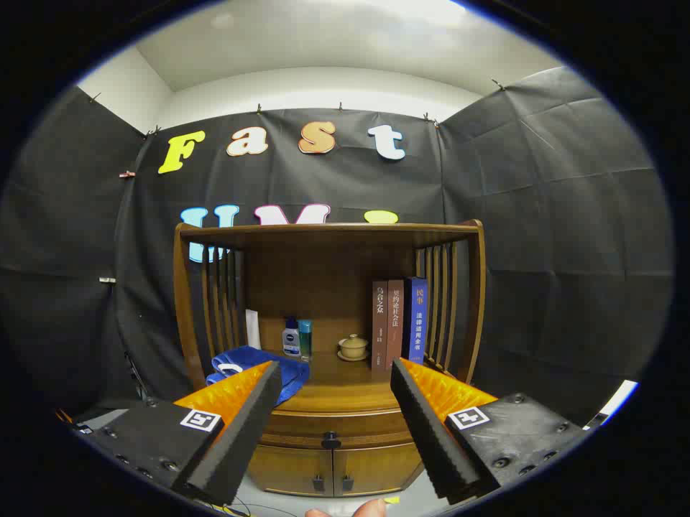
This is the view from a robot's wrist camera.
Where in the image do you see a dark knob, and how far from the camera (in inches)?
330,436, 12.2 inches
